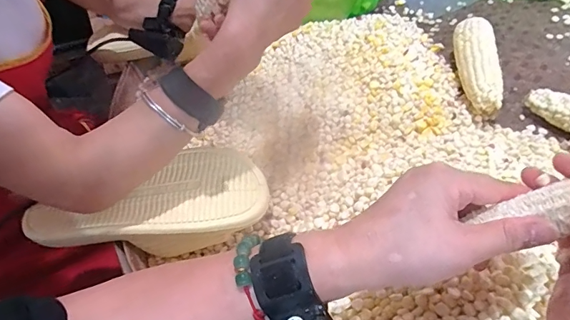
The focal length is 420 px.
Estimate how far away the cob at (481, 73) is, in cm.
55.7
